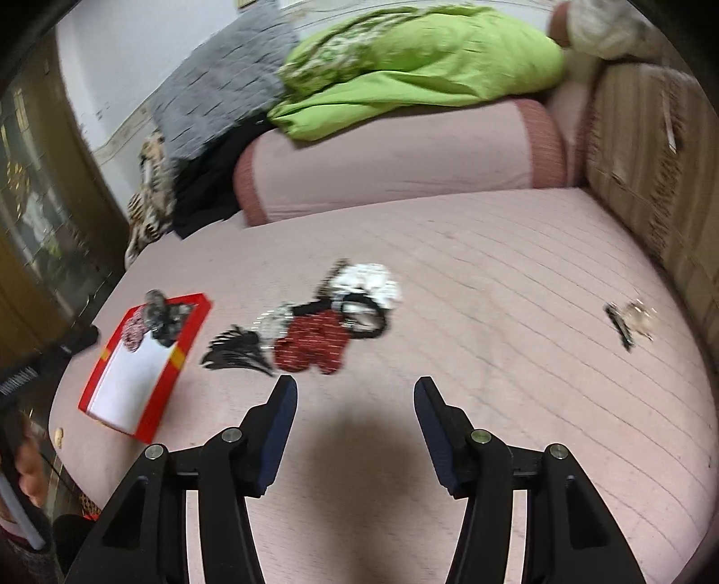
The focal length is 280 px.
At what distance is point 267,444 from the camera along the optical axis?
7.4cm

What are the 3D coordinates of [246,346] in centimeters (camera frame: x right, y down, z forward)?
(-13.1, 4.3, 31.3)

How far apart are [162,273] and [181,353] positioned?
399 millimetres

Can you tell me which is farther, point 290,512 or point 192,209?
point 192,209

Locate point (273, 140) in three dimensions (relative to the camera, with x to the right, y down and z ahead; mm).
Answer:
(-199, -419, 566)

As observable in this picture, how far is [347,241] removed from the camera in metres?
0.457

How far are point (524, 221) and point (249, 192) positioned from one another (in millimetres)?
615

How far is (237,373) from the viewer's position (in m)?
0.322

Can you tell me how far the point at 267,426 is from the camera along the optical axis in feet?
0.265

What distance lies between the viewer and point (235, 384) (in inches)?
12.19

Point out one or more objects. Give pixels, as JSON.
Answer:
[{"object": "small clip", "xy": [629, 324]}]

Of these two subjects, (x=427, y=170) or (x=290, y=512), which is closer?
(x=290, y=512)

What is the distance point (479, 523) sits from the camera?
44 mm

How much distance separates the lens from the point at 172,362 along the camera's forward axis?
12.93 inches

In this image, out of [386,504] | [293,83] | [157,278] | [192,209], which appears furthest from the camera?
[192,209]

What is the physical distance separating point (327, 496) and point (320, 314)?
0.197m

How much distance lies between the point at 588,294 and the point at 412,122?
1.493 feet

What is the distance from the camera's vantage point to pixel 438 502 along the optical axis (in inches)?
6.78
